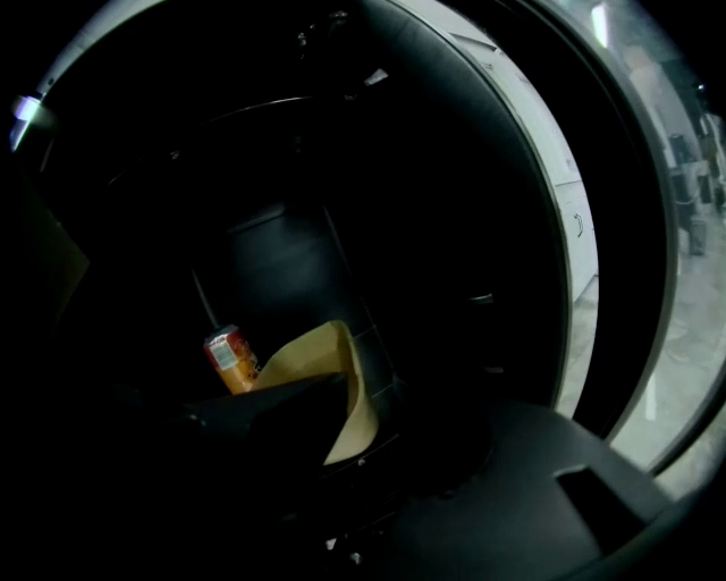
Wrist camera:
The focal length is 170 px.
Input: What's the range from the camera to point [281, 217]?
Output: 27.0cm
Input: How far is the can near [229, 358] from me, looking through this camera?
Output: 17.9cm
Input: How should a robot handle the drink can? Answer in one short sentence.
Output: Grip it gently around its sides so that the thin wall isn't crushed.
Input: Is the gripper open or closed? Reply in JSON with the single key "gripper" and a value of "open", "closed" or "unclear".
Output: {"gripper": "unclear"}
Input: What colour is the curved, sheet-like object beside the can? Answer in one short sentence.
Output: It is tan.
Input: closest to cam between point [243, 363] and point [287, 222]?
Output: point [243, 363]
